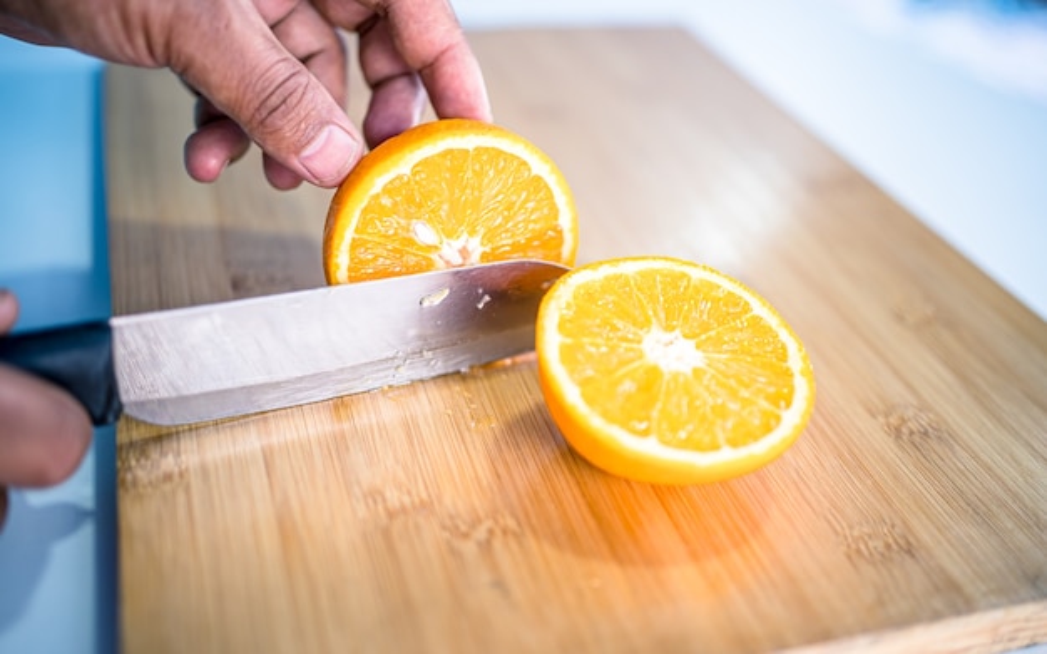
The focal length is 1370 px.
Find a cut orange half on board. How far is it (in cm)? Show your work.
Pixel: (671, 372)
Edges: (541, 325), (808, 415)
Size in pixels = √((808 - 541)² + (415 - 325)²) = 282 px
True size ≈ 7.4 cm
Depth = focal length × true size / size in pixels = 1370 × 7.4 / 282 = 36.0 cm
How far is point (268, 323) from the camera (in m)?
0.368
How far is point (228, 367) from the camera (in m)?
0.367
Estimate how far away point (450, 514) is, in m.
0.356
